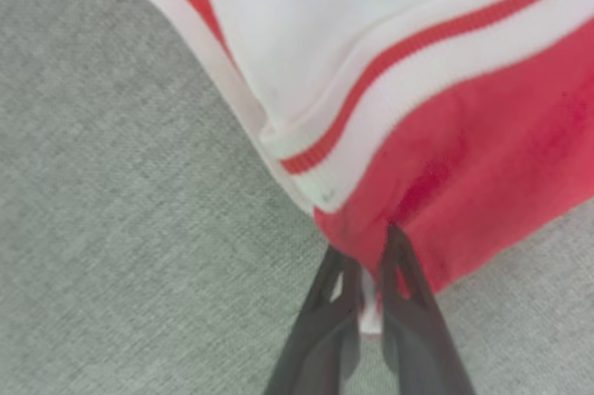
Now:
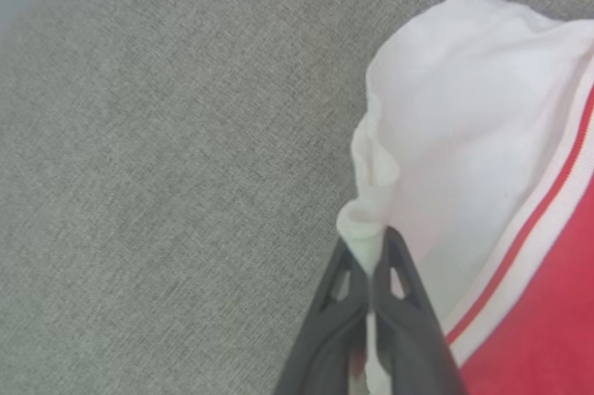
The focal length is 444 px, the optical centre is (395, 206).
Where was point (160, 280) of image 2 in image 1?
out of view
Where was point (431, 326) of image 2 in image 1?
on the gripper
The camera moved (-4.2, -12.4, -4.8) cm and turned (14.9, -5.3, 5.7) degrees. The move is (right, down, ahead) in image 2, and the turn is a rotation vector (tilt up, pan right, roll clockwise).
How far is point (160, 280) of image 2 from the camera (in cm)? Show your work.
In image 1: out of view, so can't triangulate
Estimated depth ≈ 17.2 cm
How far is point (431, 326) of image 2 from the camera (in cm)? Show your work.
In image 1: it moves with the camera, so can't triangulate
Estimated depth ≈ 7.5 cm
